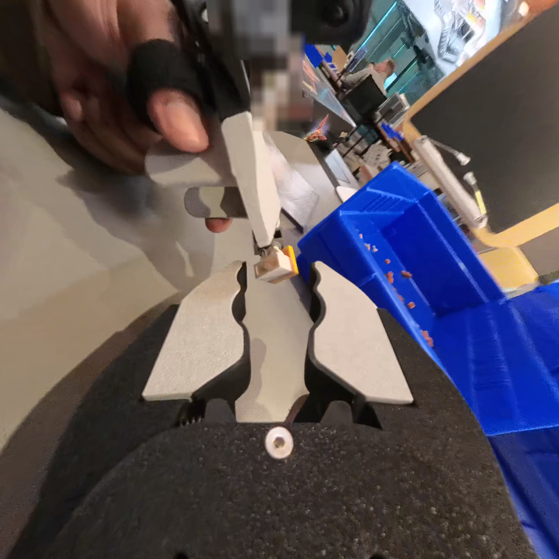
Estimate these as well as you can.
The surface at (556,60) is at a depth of 39.1 centimetres.
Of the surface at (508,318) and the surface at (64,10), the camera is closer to the surface at (64,10).
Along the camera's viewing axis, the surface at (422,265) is 41.4 centimetres out.
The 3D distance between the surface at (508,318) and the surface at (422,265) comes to 14.1 centimetres.
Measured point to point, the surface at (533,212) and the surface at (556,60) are 24.8 centimetres apart.
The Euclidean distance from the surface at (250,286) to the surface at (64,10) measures 17.4 centimetres.
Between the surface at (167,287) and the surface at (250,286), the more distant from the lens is the surface at (250,286).
